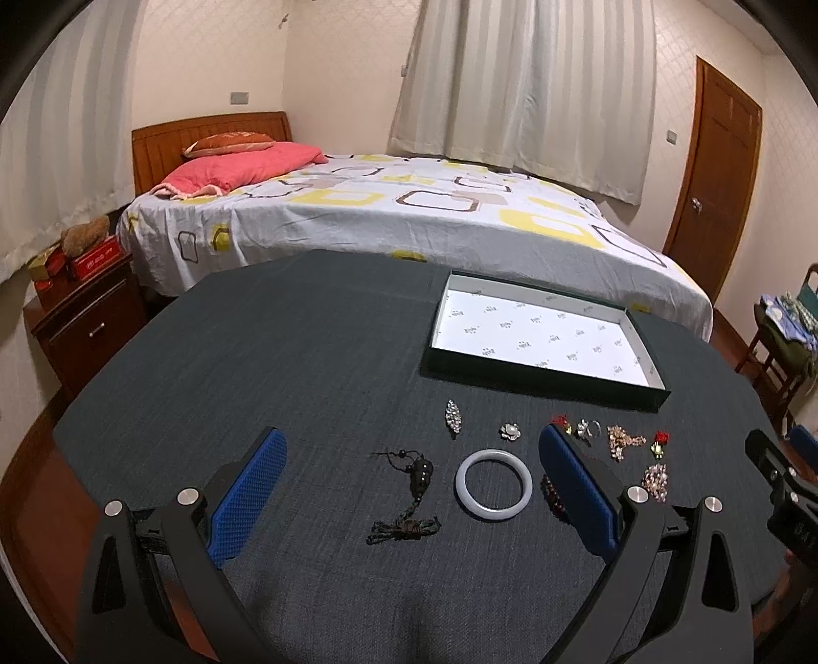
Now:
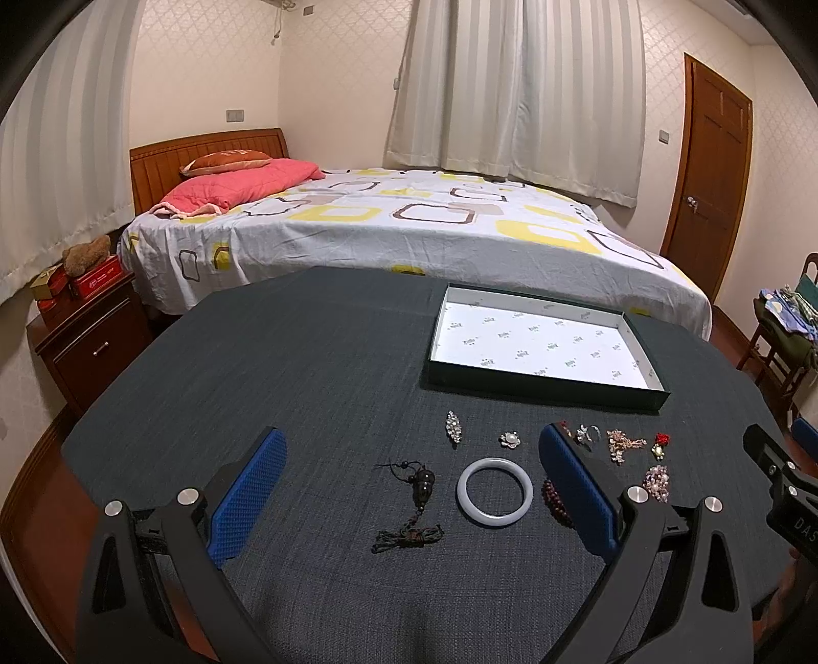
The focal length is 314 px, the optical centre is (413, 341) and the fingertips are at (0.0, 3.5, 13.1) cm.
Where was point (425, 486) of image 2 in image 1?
[422, 477]
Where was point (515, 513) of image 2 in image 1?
[514, 507]
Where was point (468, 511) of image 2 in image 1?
[466, 503]
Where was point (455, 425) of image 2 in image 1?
[455, 414]
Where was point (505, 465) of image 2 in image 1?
[504, 457]
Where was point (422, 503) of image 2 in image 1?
[419, 493]
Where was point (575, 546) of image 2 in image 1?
[574, 541]
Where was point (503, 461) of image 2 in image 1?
[502, 453]
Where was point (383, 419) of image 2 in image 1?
[380, 405]
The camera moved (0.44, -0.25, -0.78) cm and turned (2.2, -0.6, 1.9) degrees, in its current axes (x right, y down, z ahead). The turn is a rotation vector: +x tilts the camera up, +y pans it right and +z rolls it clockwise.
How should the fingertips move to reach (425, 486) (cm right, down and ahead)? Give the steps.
Match in image 1: (422, 477)
Lens distortion: small
Without the rotation = (422, 477) rotated by (-2.2, 0.6, -1.9) degrees = (430, 491)
Disparity in x = 430 - 425 = 5 px, too small to triangulate
Estimated depth: about 24.8 cm
Right of the camera: about 1.0 cm
Down from the camera: about 12.4 cm
Offset = (right, down, depth) - fingertips = (1.0, 12.4, 24.8) - (0.0, 3.5, 13.1) = (1.0, 8.9, 11.7) cm
Is that point where the fingertips would close? no
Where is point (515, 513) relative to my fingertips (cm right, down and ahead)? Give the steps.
Match in image 1: (514, 507)
Lens distortion: too large to triangulate
Estimated depth: about 22.8 cm
Right of the camera: about 8.7 cm
Down from the camera: about 14.6 cm
Offset = (right, down, depth) - fingertips = (8.7, 14.6, 22.8) - (0.0, 3.5, 13.1) = (8.7, 11.1, 9.7) cm
Is that point where the fingertips would close? no
